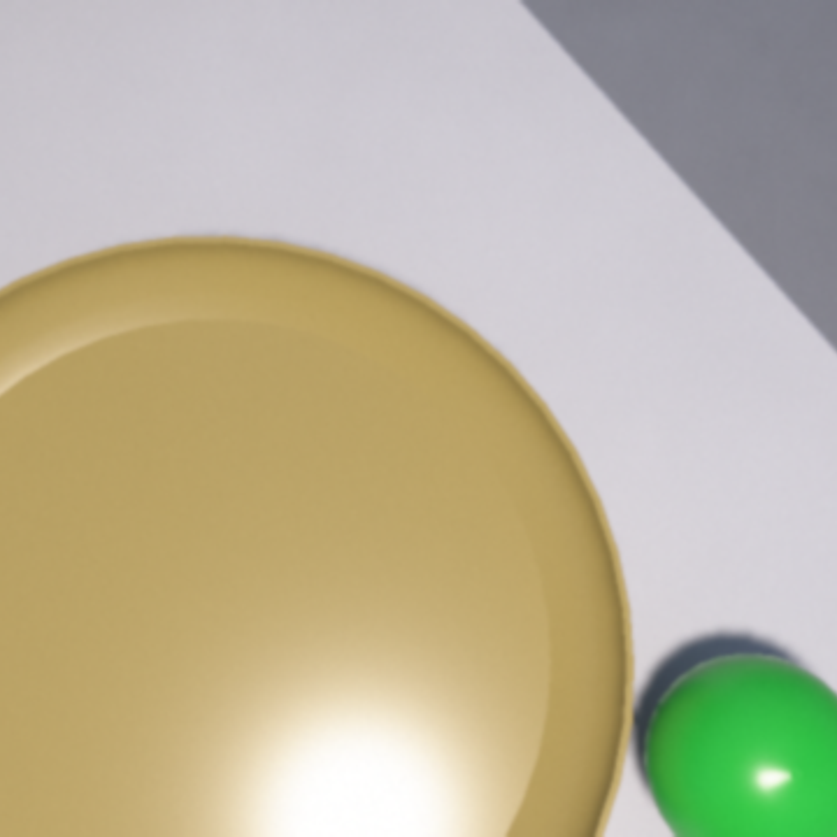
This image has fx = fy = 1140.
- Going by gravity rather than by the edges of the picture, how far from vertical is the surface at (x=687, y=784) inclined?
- 34 degrees
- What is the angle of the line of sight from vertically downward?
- 12 degrees
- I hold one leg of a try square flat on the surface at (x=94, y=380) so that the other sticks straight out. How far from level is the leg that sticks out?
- 90 degrees
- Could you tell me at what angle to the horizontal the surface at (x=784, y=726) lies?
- 23 degrees
